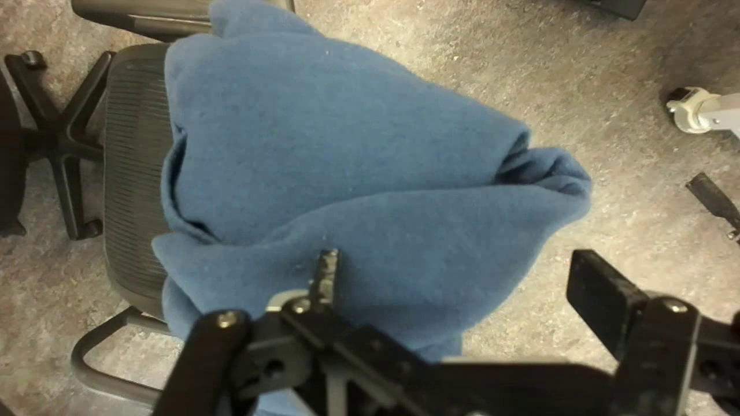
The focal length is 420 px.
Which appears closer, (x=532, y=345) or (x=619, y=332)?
(x=619, y=332)

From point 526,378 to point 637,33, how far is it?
1.11 metres

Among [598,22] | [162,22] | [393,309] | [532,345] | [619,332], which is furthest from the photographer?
[532,345]

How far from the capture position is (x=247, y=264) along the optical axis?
15.9 cm

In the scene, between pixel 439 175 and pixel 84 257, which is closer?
pixel 439 175

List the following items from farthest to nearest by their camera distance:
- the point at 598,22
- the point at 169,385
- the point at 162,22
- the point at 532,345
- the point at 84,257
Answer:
the point at 84,257 > the point at 532,345 > the point at 598,22 > the point at 162,22 > the point at 169,385

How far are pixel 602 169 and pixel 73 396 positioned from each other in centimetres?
191.6

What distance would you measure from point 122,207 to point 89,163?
658mm

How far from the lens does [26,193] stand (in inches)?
58.20

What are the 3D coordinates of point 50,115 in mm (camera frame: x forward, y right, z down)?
(1290, -975, -283)

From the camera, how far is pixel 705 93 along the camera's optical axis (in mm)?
873

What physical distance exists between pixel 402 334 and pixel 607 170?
40.02 inches

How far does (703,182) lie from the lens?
0.97m

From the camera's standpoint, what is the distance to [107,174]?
88.5 cm

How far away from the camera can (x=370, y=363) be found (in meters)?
0.09

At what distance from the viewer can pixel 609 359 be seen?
3.504ft

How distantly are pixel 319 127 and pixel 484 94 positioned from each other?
94.7 centimetres

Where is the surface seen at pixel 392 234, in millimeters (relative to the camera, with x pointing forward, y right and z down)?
(157, 8, 9)

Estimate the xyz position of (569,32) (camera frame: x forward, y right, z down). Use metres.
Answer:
(0.979, 0.457, -0.407)

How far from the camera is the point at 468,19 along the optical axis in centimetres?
102.1

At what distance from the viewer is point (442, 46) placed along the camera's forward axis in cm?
104.3

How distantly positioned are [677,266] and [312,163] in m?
1.13
